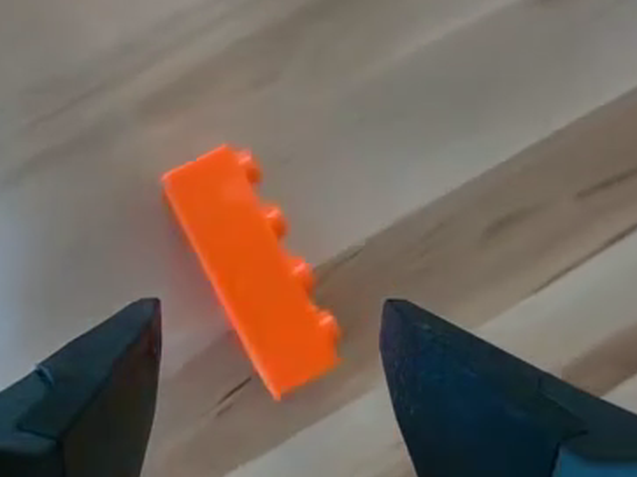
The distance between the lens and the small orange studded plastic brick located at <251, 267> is 14.4 cm.
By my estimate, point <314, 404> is 18.3 cm from the camera.
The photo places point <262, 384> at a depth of 17.8 cm.
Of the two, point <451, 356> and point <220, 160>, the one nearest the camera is point <451, 356>.
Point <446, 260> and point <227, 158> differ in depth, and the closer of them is point <227, 158>.
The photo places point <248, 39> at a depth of 17.0 cm.
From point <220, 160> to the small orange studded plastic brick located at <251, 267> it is 2.8 cm.
